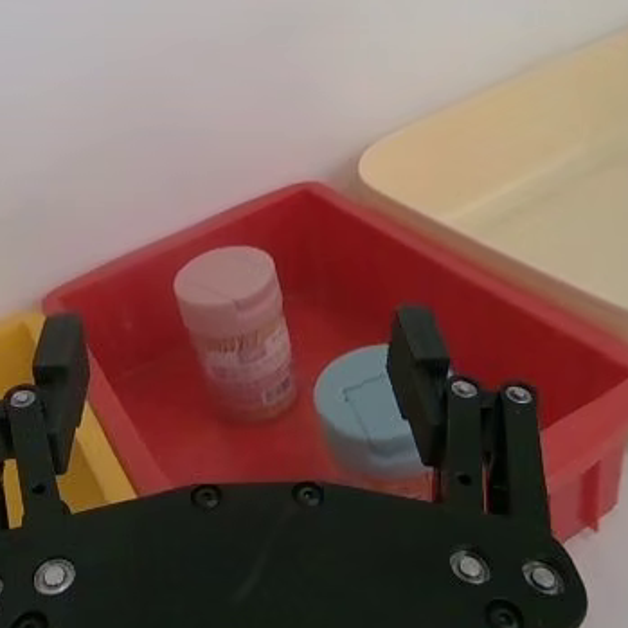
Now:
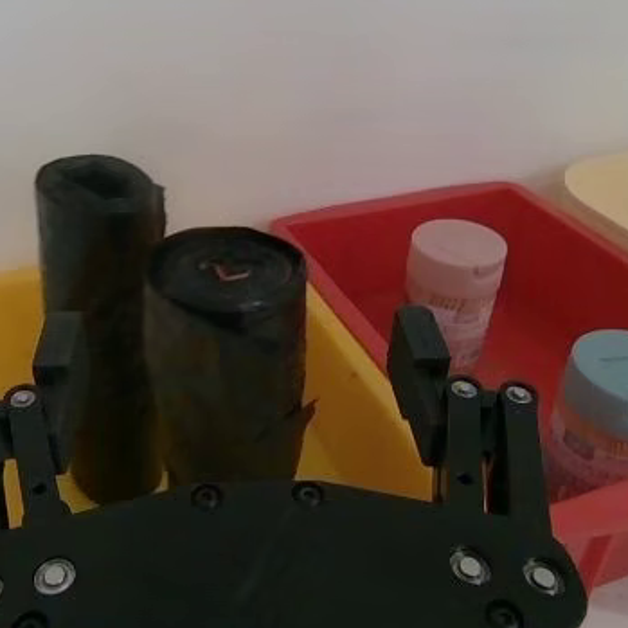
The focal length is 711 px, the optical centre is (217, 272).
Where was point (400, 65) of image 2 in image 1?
[129, 97]
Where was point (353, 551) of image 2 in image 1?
on the gripper
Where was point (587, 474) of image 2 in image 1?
hidden
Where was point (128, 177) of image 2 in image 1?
out of view
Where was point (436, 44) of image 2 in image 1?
[163, 64]
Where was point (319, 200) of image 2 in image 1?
[91, 259]
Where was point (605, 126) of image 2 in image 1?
[399, 97]
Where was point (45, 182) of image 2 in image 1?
out of view
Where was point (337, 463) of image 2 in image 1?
hidden
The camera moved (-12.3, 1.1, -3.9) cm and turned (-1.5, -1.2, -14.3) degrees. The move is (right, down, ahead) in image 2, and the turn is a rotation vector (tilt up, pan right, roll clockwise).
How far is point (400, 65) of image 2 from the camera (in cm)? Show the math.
Same point in image 1: (129, 97)
Lens distortion: small
Without the rotation = (129, 97) rotated by (1.5, 1.2, 14.3) degrees = (192, 63)
Parallax in x = 192 - 400 = -208 px
Pixels from centre = 192 - 217 = -25 px
Depth = (focal length * move right - pixels from centre * move ahead) / parallax = (711 * (-12.3) - (-25) * (-3.9)) / (-208) = (-8745.3 - 97.5) / (-208) = -8842.8 / (-208) = 42.5 cm
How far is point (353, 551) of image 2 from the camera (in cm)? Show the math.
Same point in image 1: it moves with the camera, so can't triangulate
Depth by eye ≈ 10.6 cm
